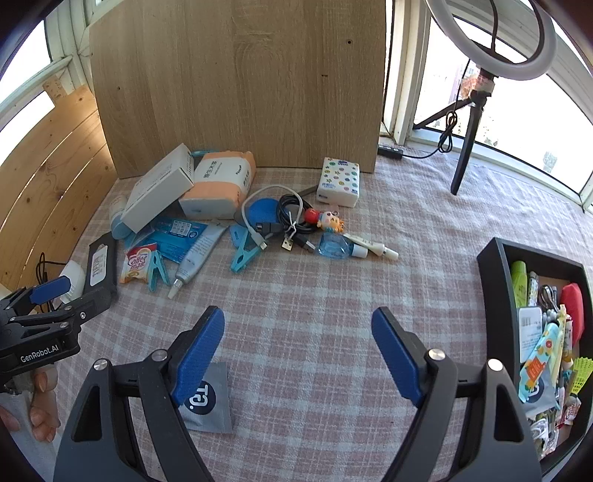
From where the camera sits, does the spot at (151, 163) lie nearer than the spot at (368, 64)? No.
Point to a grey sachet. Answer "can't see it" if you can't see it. (208, 402)
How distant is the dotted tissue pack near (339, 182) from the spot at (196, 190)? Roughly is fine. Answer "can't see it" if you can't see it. Going straight from the spot at (196, 190) to the dotted tissue pack near (339, 182) covers 17 centimetres.
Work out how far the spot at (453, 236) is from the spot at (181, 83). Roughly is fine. The actual distance between the spot at (453, 236) and the spot at (181, 83) is close to 43 centimetres.
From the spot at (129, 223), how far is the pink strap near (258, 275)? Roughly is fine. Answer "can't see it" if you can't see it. can't see it
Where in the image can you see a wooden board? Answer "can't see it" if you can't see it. (237, 82)
